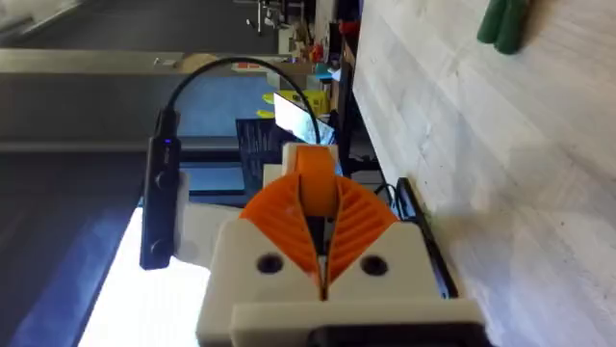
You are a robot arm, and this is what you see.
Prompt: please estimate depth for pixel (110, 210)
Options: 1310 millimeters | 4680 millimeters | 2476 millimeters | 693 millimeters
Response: 2476 millimeters

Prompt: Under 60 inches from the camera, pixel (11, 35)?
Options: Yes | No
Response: No

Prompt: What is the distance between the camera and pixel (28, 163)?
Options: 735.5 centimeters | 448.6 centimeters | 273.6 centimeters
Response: 273.6 centimeters

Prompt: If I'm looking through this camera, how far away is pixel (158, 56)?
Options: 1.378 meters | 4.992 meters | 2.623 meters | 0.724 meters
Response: 2.623 meters

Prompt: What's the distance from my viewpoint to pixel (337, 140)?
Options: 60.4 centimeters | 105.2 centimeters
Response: 105.2 centimeters

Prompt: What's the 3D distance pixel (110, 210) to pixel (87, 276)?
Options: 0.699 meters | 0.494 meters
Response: 0.494 meters

